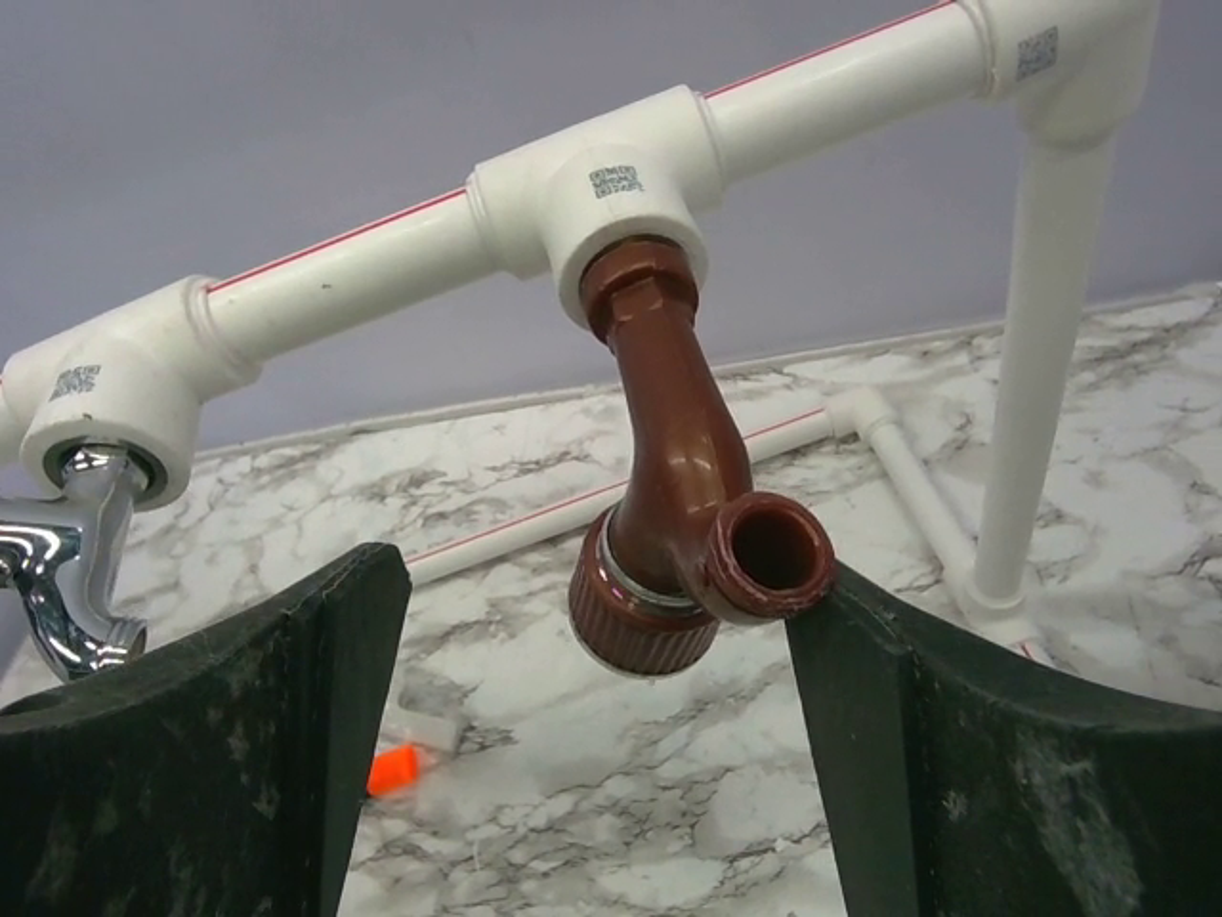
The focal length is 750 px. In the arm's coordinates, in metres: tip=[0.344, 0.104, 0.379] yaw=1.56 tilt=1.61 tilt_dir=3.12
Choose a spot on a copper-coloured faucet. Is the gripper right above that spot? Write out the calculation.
Copper-coloured faucet: at (673, 459)
Where the gripper would land: (602, 588)
Offset right in the image ~ 0.022 m
Offset up in the image ~ 0.007 m
Image right, in the arm's axes = (cos(yaw), sin(yaw)) = (cos(1.56), sin(1.56)) = (0.011, 1.000)
Image up, in the arm's axes = (-sin(yaw), cos(yaw)) = (-1.000, 0.011)
Move = offset right * image right + offset up * image up = 0.022 * (0.011, 1.000) + 0.007 * (-1.000, 0.011) = (-0.007, 0.022) m
Goal = tip + move = (0.344, 0.104) + (-0.007, 0.022) = (0.337, 0.126) m
Distance to move = sqrt((-0.007)**2 + 0.022**2) = 0.023 m
Lined up (within 0.02 m)? 0.023 >= 0.02, so no
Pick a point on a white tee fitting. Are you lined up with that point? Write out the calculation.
White tee fitting: at (608, 188)
Where the gripper would land: (602, 588)
Offset right in the image ~ 0.015 m
Offset up in the image ~ 0.077 m
Image right, in the arm's axes = (cos(yaw), sin(yaw)) = (cos(1.56), sin(1.56)) = (0.011, 1.000)
Image up, in the arm's axes = (-sin(yaw), cos(yaw)) = (-1.000, 0.011)
Move = offset right * image right + offset up * image up = 0.015 * (0.011, 1.000) + 0.077 * (-1.000, 0.011) = (-0.077, 0.016) m
Goal = tip + move = (0.344, 0.104) + (-0.077, 0.016) = (0.267, 0.120) m
Distance to move = sqrt((-0.077)**2 + 0.016**2) = 0.079 m
Lined up (within 0.02 m)? 0.079 >= 0.02, so no
